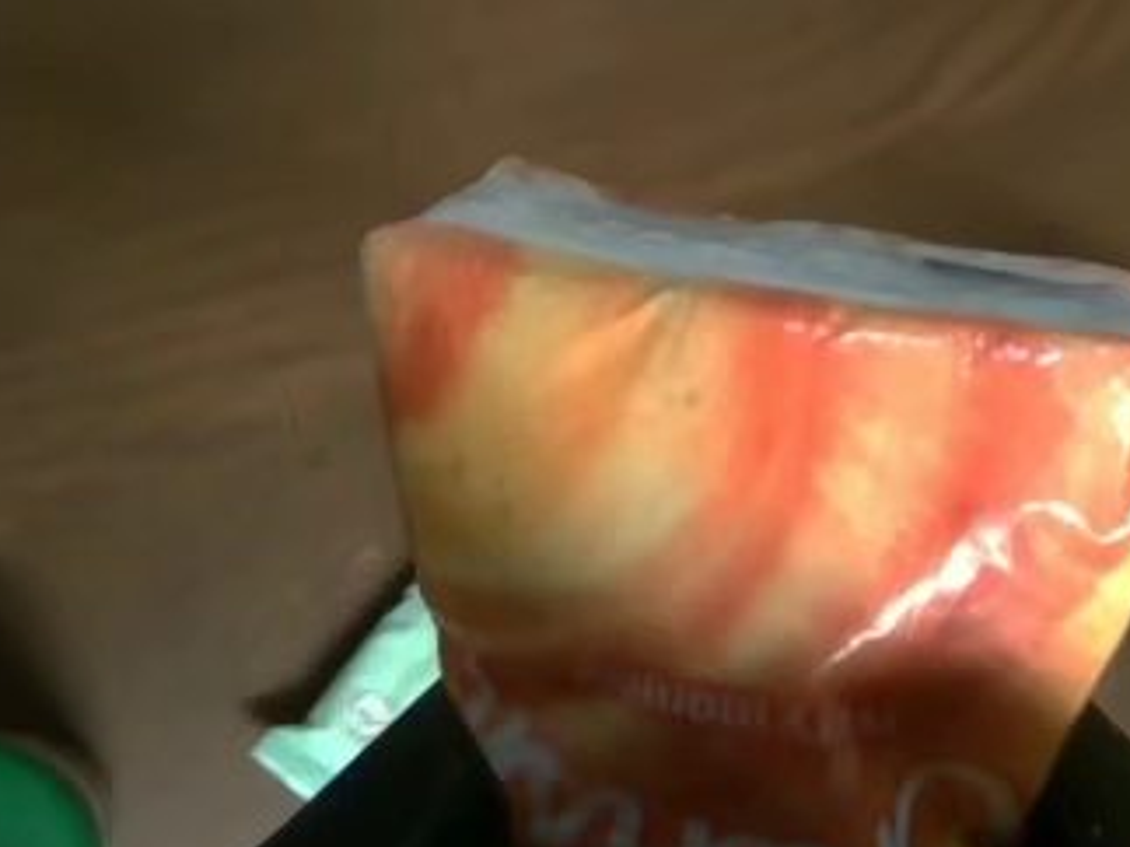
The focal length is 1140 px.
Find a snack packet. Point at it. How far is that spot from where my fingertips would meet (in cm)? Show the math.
Where the fingertips would meet: at (725, 694), depth ≈ 9.5 cm
Snack packet: at (802, 449), depth ≈ 6.9 cm
Forward = object depth − fingertip depth = 6.9 − 9.5 = -2.6 cm
Right of the fingertips ≈ 0.5 cm
Down from the fingertips ≈ -2.4 cm
Distance = √(forward² + right² + down²) = √((-2.6)² + 0.5² + (-2.4)²) = 3.6 cm
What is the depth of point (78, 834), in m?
0.25
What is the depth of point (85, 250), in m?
0.35
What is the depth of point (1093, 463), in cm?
6.9
